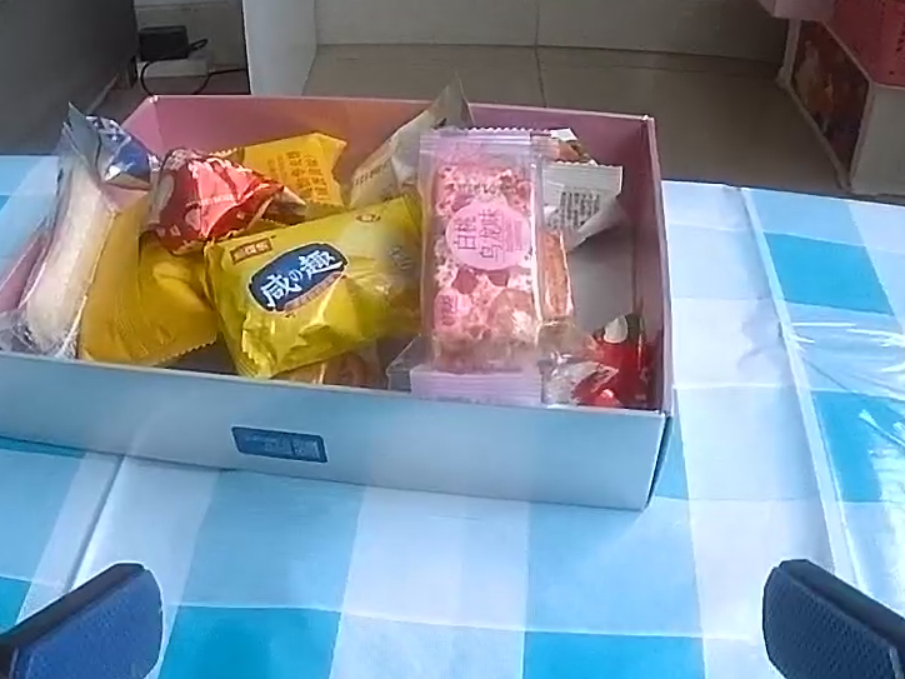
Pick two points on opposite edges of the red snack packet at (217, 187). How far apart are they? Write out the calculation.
Real size ≈ 3.0 cm
Edge pixels: (209, 155), (230, 234)
Size in the image = √((230 - 209)² + (234 - 155)²) = 82 px
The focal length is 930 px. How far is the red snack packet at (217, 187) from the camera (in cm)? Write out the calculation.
Depth = focal length × real size / size in the image = 930 × 3.0 / 82 = 34.0 cm
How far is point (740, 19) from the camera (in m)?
1.305
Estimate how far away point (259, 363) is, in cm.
29.9
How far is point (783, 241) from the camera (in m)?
0.433
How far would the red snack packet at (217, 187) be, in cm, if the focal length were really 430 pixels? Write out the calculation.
Depth = focal length × real size / size in the image = 430 × 3.0 / 82 = 15.7 cm
